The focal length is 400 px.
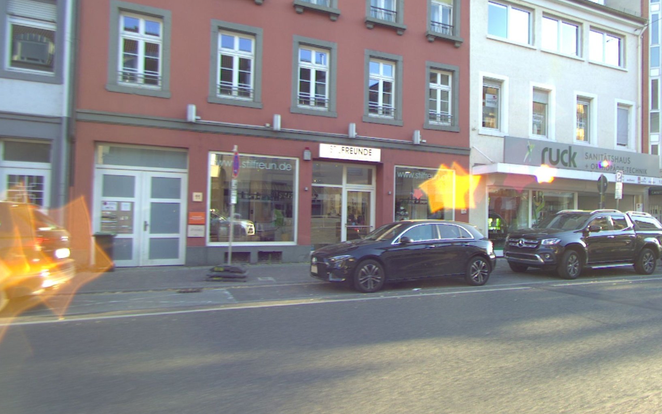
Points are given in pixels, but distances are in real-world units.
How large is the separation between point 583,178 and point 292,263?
11.1 meters

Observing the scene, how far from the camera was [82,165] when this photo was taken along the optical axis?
32.9ft

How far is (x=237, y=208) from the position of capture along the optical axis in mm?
12245

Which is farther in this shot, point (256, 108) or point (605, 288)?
point (256, 108)

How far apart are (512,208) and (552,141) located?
10.7ft

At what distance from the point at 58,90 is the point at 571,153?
630 inches

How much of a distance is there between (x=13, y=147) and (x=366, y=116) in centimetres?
966

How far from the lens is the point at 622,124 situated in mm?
17207

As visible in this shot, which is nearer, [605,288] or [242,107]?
[605,288]

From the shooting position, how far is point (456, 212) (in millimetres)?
13838

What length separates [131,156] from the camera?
35.2 ft

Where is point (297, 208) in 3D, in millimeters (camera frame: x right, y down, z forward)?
(-972, 36, 11887)

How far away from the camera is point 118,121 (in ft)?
33.7

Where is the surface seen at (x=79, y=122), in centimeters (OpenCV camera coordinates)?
(-609, -196, 1001)

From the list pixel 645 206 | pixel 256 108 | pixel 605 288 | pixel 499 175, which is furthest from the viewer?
pixel 645 206

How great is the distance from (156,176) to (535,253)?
10.1 m

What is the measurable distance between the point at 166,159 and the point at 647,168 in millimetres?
18051

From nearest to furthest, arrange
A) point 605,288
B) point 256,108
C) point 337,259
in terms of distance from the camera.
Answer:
point 337,259 < point 605,288 < point 256,108

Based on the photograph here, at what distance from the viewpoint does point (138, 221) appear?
10739 mm

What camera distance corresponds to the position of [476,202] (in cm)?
1413

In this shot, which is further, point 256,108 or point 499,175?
point 499,175

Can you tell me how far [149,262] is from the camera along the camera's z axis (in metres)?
10.9

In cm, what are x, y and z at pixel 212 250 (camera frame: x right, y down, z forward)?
(-320, 113, 1106)
